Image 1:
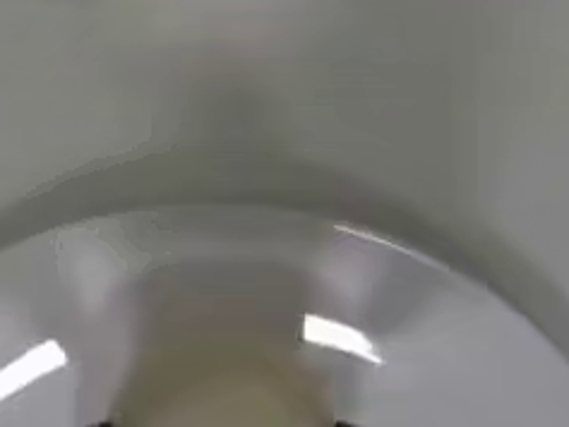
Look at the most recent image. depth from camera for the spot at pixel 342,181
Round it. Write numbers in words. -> eleven inches
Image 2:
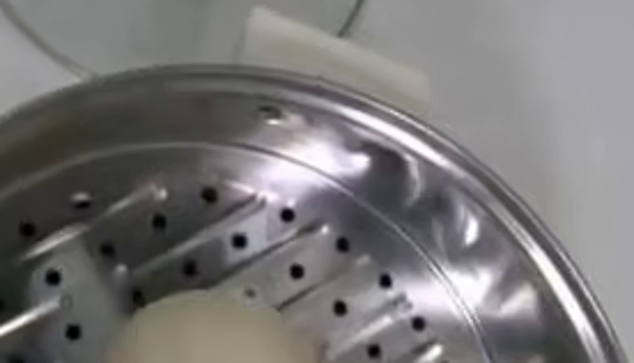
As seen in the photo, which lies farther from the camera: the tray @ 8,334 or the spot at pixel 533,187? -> the spot at pixel 533,187
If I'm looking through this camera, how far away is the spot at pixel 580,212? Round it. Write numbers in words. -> twenty-two inches
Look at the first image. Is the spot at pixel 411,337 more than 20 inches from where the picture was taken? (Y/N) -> N
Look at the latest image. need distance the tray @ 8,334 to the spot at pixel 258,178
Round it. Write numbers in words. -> five inches
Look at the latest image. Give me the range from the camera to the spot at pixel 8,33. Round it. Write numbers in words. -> eighteen inches
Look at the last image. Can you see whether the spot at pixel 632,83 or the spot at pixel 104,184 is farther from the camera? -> the spot at pixel 632,83
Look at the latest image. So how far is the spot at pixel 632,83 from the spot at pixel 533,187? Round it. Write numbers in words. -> five inches
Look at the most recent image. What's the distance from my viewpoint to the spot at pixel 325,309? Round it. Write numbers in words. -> twelve inches
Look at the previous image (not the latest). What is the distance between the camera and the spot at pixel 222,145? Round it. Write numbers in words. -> eleven inches
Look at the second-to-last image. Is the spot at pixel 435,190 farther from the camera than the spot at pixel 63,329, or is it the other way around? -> the spot at pixel 435,190
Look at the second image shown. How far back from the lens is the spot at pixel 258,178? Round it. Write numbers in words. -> twelve inches
